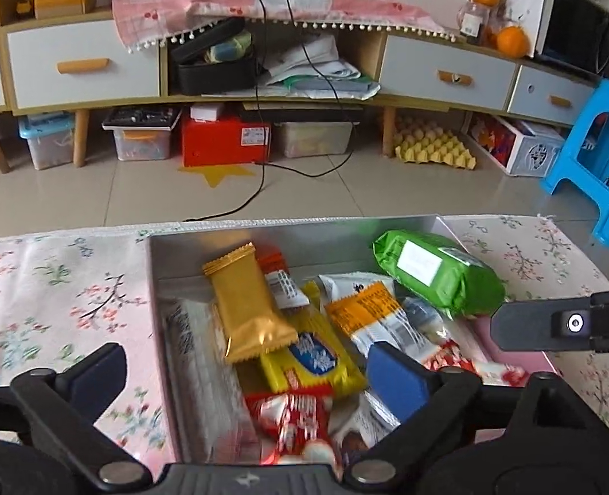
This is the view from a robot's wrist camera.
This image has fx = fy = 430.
* **the gold packet at (248, 303) z distance from camera:** 257 mm
* **Distance (the gold packet at (248, 303), the shallow box at (308, 229)):** 97 mm
* **the floor tiles at (136, 197) / the yellow packet at (311, 358) distance:** 806 mm
